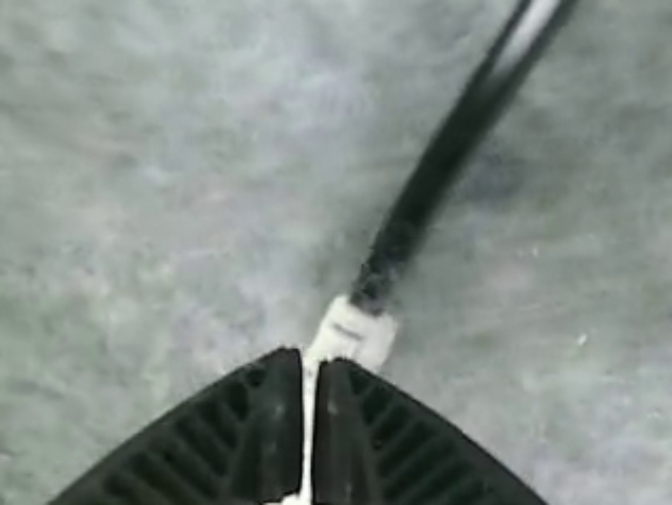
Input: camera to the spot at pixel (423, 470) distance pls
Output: about 4.3in
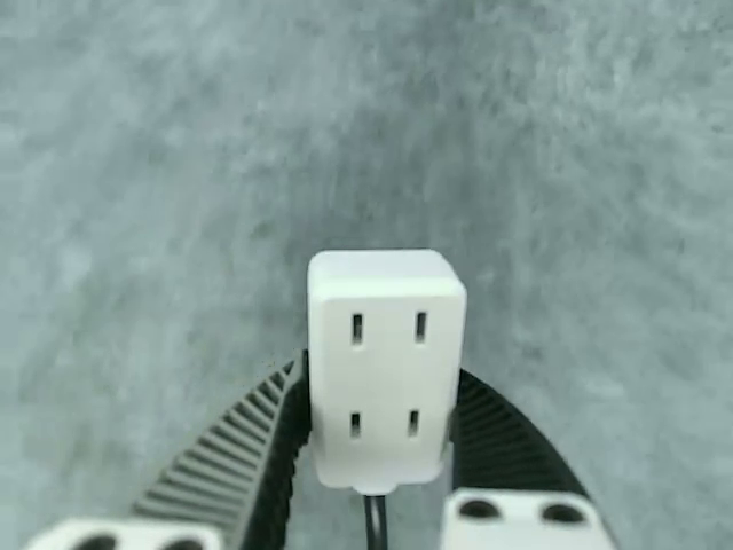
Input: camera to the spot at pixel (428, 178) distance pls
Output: about 5.3in
